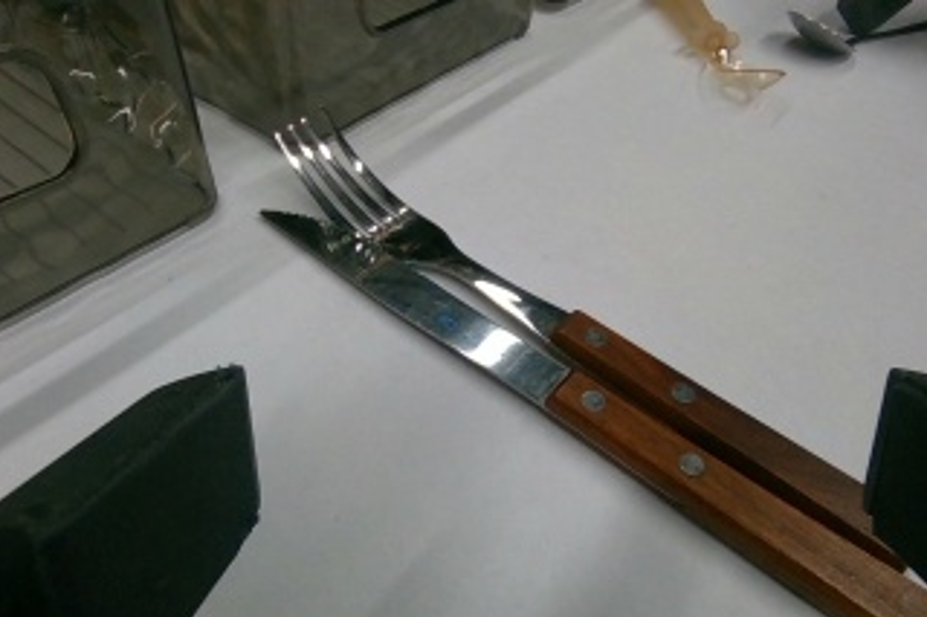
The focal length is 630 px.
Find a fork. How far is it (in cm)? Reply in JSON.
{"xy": [357, 198], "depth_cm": 20.2}
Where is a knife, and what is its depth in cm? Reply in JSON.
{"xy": [864, 595], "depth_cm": 13.2}
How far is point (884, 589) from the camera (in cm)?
13.4
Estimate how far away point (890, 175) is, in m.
0.26
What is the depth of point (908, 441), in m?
0.08
